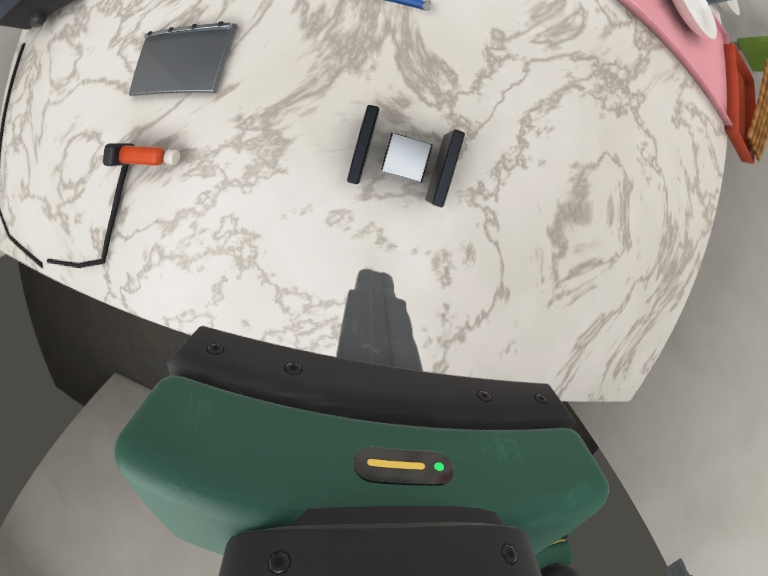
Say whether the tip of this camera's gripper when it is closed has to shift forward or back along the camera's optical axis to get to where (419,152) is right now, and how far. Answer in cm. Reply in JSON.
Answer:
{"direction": "forward", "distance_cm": 11.7}

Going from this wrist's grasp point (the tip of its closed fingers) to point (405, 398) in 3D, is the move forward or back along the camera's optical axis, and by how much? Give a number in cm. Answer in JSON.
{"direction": "back", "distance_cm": 12.0}

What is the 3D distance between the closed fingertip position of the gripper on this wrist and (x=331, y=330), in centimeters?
26.3

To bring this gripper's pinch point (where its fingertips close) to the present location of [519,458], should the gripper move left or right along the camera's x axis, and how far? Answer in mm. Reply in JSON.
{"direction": "right", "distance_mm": 37}

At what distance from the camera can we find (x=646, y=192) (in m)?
0.36

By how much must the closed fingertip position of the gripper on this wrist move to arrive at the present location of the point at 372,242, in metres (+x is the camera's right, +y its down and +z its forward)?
(-0.008, -0.060, 0.196)

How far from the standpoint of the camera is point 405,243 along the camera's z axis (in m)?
0.38

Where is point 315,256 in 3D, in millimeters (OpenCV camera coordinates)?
(-93, -43, 386)

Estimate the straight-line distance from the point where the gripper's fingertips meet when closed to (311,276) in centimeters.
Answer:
23.1

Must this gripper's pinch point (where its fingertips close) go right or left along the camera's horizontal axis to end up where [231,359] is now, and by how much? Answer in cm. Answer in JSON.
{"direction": "left", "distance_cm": 2.9}

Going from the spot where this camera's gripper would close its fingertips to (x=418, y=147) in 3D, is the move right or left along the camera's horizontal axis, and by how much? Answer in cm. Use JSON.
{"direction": "right", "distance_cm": 4.7}

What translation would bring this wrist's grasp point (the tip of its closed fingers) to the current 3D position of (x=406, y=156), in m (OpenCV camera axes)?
(0.033, -0.148, 0.119)

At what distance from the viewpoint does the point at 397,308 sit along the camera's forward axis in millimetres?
137

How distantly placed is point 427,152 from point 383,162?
0.05 metres

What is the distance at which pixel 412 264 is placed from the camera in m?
0.40

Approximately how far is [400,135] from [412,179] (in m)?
0.05

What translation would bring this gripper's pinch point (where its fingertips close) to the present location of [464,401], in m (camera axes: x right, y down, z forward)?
(0.028, 0.029, -0.117)

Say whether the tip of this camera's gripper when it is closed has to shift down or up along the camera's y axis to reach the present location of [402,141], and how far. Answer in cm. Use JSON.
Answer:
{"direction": "up", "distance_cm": 16.4}

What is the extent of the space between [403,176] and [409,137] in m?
0.05

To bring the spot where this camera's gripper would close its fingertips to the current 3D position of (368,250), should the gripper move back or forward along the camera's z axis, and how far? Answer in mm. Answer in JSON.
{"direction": "forward", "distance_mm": 200}
